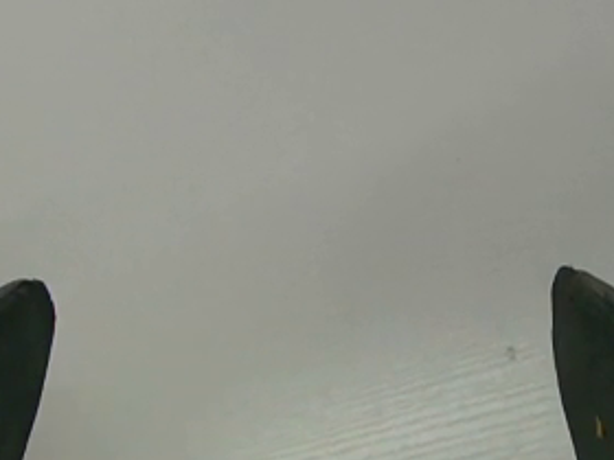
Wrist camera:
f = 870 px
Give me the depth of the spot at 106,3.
about 20.8 inches
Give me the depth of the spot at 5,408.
about 5.1 inches
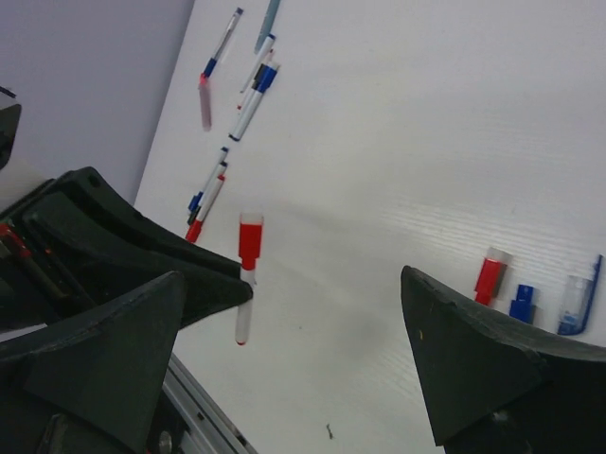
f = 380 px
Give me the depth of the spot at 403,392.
about 10.5 inches
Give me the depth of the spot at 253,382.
about 15.0 inches
